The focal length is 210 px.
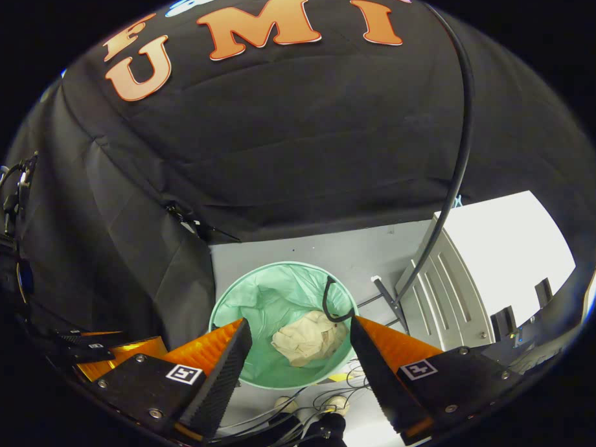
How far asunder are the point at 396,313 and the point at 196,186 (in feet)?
3.792

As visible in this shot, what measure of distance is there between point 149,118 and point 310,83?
63.3 cm

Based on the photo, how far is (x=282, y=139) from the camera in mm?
677

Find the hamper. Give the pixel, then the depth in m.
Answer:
(249, 303), 0.629 m

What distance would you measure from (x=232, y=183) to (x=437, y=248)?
78.8cm

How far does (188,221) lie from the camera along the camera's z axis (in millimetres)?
1093

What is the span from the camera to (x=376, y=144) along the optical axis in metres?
0.680

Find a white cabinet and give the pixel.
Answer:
[501,263]

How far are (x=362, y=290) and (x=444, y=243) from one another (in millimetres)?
617

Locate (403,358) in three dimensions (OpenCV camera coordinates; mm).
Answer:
(58, 82, 77)

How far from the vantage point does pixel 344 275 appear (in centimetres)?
97.8

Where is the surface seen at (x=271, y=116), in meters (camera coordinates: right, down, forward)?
(-0.088, -0.407, 0.605)

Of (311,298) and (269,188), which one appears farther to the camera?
(269,188)

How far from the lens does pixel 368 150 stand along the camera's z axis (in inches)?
27.73

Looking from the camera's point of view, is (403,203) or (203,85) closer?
(203,85)

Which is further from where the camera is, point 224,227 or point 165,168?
point 224,227

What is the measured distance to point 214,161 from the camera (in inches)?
29.48

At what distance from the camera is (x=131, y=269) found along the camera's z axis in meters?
0.717

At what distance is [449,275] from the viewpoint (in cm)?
36.2
